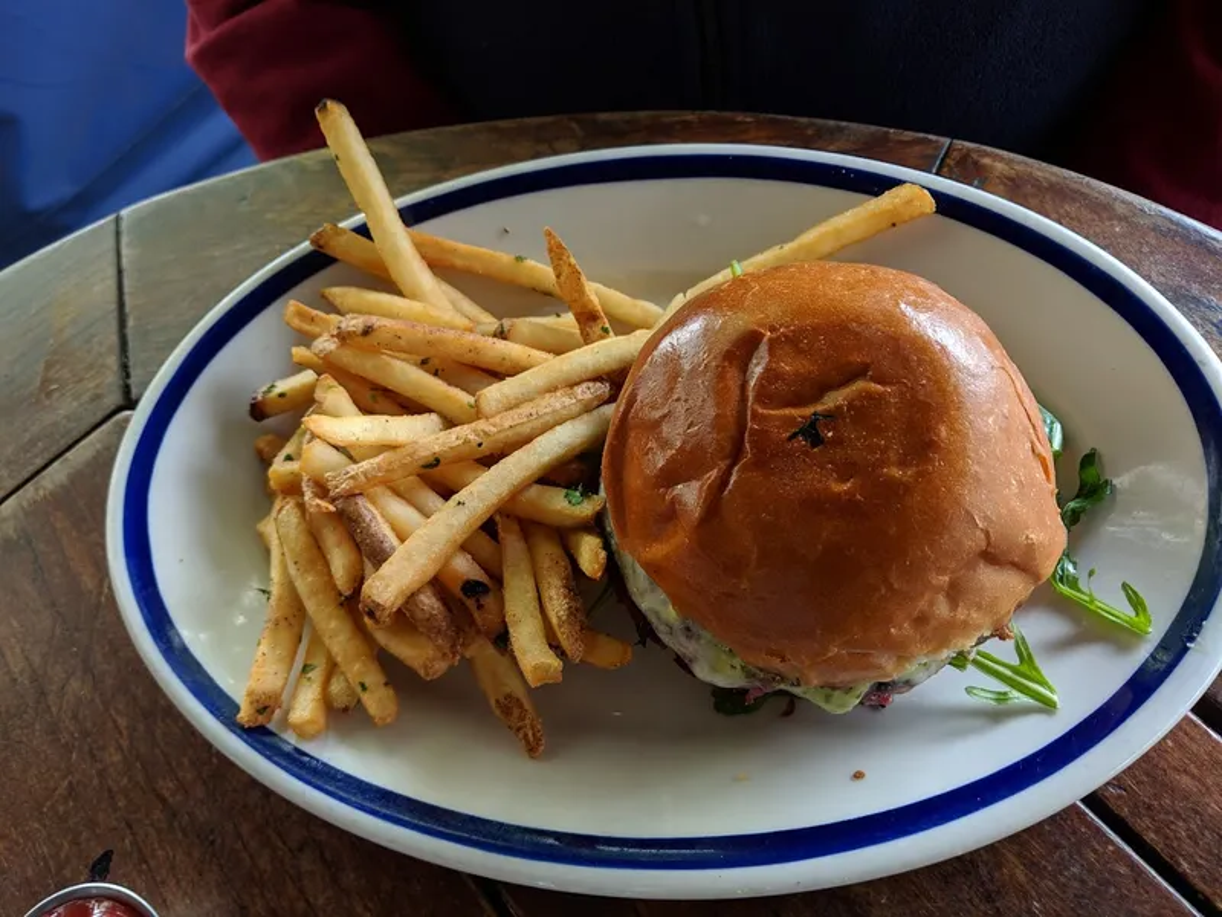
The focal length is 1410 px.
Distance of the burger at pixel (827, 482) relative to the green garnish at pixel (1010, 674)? ~0.078 metres
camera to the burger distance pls ~0.306 metres
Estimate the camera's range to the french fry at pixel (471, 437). ~0.359 metres
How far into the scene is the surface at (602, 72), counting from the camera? ~0.513 metres
